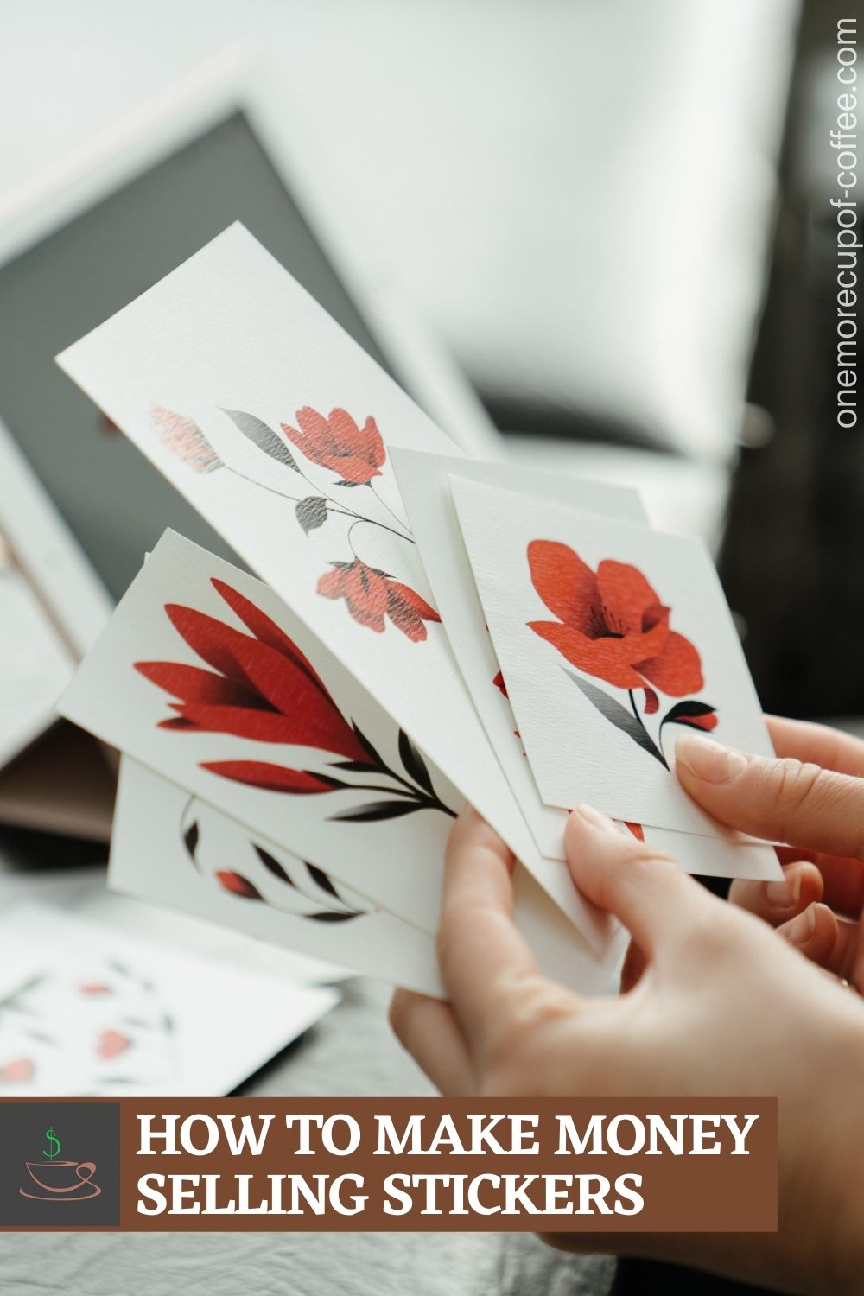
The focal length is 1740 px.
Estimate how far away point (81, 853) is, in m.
0.572
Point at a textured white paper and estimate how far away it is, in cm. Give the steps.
Position in the image: (271, 500)
Edge pixels: (168, 277), (597, 946)
Size in pixels = sqrt((597 - 168)^2 + (946 - 277)^2) = 795 px
Physical size: about 20.0 cm
Distance from the camera = focal length * physical size / size in pixels = 1740 * 20.0 / 795 = 43.8 cm
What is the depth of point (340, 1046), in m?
0.474
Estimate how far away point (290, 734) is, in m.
0.435
